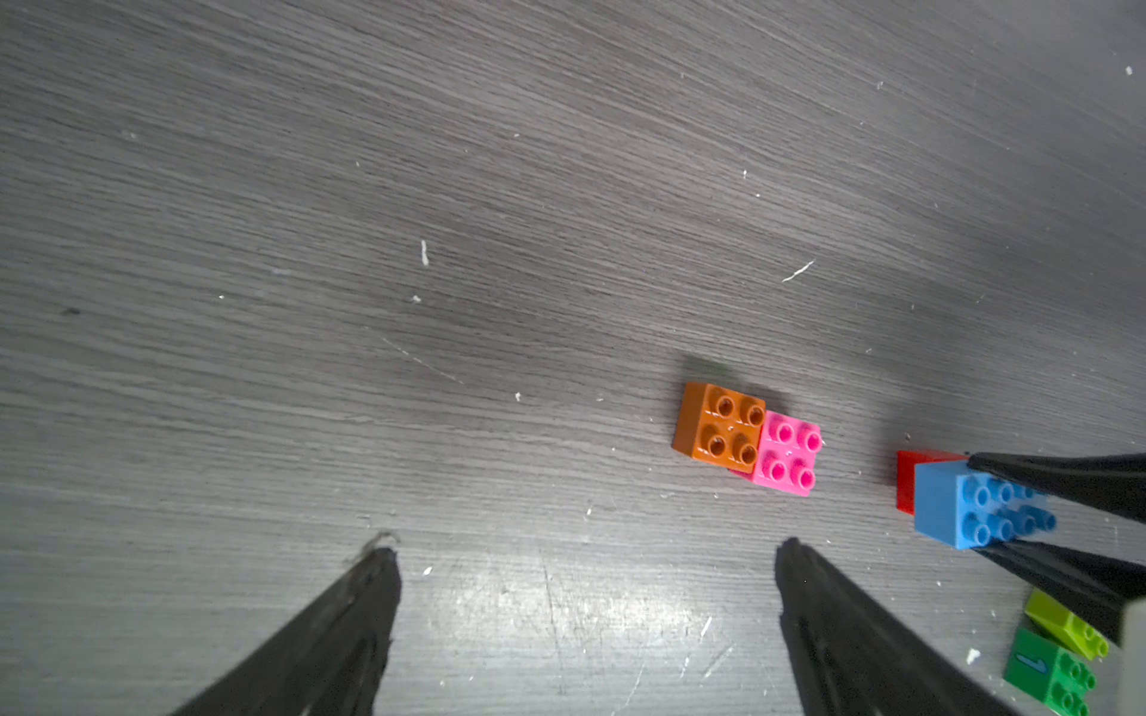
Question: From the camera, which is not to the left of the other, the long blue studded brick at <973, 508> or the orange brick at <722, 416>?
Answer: The long blue studded brick.

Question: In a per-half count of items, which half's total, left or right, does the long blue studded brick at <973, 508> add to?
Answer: Right.

